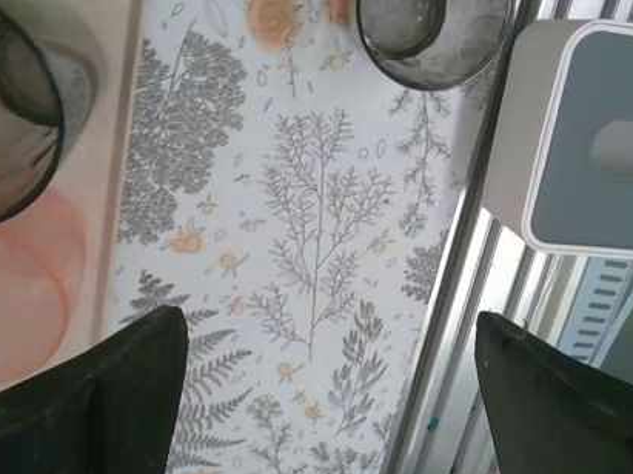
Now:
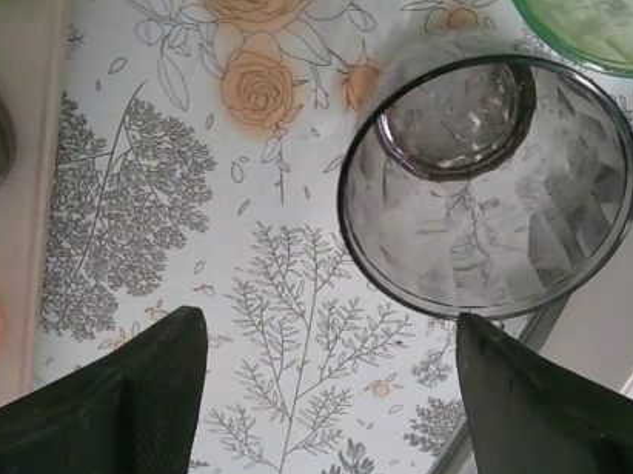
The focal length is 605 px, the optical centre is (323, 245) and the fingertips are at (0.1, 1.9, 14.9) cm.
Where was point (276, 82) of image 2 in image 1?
[284, 8]
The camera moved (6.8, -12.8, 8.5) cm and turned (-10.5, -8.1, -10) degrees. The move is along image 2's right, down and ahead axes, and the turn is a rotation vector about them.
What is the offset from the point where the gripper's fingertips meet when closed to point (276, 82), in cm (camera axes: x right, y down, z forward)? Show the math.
In image 1: (284, 8)
Lens distortion: small
Corrected for the turn = (284, 8) rotated by (10.5, 8.1, 10) degrees = (426, -129)
Disparity in y = -129 − 82 = -211 px
Pixels from centre = -129 − 245 = -374 px
Depth = (focal length × move down − pixels from centre × move ahead) / disparity = (605 × (-12.8) − (-374) × 8.5) / (-211) = (-7744 − (-3179)) / (-211) = -4565 / (-211) = 21.6 cm
Right of the camera = (x − centre x) × depth / focal length = (276 − 323) × 21.6 / 605 = -1.7 cm
Down from the camera = (y − centre y) × depth / focal length = (82 − 245) × 21.6 / 605 = -5.8 cm
From the fingertips = (right, down, depth) − fingertips = (-1.7, -5.8, 21.6) − (0.1, 1.9, 14.9) = (-1.8, -7.7, 6.7) cm
If I closed now, would that point be between the fingertips? no
